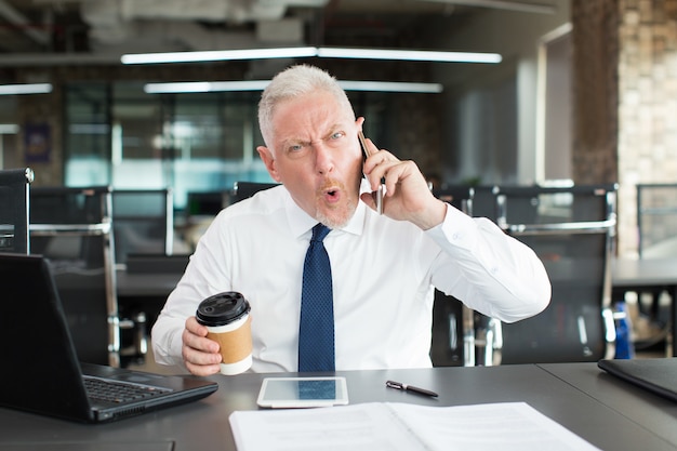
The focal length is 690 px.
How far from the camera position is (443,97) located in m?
12.1

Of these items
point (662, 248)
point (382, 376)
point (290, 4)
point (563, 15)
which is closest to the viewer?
point (382, 376)

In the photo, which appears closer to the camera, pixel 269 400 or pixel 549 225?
pixel 269 400

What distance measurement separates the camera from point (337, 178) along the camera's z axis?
61.0 inches

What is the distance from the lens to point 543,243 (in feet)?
9.76

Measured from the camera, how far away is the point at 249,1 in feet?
27.8

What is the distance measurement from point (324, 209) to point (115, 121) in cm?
1200

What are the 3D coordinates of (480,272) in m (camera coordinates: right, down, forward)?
(0.30, 0.10, 1.46)

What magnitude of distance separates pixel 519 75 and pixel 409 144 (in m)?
4.18

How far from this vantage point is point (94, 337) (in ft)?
9.82

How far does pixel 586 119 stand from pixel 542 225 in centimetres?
379

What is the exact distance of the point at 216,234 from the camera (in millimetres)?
1720

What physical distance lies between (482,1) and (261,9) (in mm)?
2946

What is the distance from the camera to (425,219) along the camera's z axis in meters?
1.42

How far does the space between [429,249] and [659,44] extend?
512cm

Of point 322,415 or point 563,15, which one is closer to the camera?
point 322,415

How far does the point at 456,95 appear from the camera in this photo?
11.4m

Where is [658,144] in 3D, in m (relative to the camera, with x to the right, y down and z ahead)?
(2.70, -0.68, 5.84)

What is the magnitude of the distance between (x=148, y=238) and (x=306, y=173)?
286 cm

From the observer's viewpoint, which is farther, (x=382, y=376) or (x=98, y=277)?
(x=98, y=277)

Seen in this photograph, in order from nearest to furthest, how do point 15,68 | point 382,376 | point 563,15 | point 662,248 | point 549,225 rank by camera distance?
1. point 382,376
2. point 549,225
3. point 662,248
4. point 563,15
5. point 15,68

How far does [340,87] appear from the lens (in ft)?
5.35

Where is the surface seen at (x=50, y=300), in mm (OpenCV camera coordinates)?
(-373, 97, 895)
